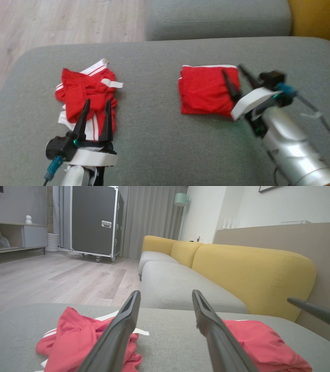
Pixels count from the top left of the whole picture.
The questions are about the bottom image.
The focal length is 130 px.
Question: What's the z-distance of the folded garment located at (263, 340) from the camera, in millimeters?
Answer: 253

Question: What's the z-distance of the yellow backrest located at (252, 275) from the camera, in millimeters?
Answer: 803

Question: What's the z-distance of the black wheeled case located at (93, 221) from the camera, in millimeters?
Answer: 2216

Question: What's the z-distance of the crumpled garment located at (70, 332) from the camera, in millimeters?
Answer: 218

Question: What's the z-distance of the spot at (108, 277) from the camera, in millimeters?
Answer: 1760

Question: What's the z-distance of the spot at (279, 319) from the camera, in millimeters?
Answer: 590

